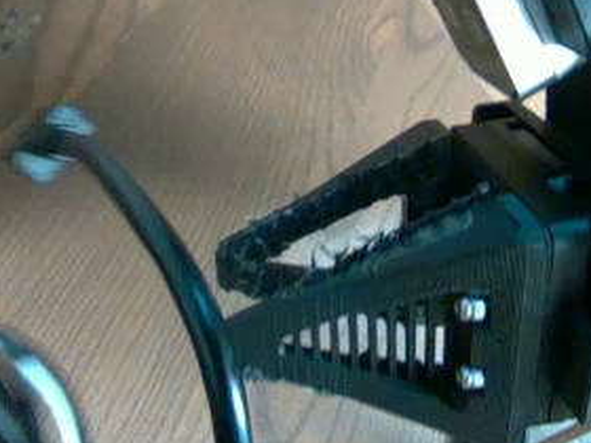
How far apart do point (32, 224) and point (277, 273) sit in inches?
6.75

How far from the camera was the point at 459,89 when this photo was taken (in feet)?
2.600

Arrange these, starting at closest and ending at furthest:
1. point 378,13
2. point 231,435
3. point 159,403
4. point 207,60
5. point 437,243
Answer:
point 231,435, point 437,243, point 159,403, point 207,60, point 378,13

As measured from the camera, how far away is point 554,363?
17.0 centimetres

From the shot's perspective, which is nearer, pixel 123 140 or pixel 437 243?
pixel 437 243

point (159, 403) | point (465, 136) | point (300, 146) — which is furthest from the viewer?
point (300, 146)

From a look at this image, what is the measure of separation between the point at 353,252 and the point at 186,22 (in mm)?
343

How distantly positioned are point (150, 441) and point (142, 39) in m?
0.248

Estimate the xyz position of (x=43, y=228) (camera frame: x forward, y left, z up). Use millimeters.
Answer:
(330, 125, -4)

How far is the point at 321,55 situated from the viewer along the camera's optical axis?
59.1 cm

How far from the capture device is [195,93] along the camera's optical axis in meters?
0.453

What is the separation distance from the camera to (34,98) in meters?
0.354

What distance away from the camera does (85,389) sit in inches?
12.47

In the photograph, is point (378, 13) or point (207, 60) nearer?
point (207, 60)

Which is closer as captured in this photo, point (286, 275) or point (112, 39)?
point (286, 275)

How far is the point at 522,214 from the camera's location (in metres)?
0.164

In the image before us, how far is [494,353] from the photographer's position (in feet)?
0.549

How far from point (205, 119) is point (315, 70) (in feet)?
0.514

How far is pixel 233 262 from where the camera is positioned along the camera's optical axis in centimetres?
20.7

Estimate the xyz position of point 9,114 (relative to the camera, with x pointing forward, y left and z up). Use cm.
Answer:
(33.8, 14.5, 5.4)

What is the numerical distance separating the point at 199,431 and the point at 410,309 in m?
0.222

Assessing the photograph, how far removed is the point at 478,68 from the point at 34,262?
227 millimetres

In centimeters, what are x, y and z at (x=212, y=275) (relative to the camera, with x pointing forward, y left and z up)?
(40.0, 5.0, -3.2)
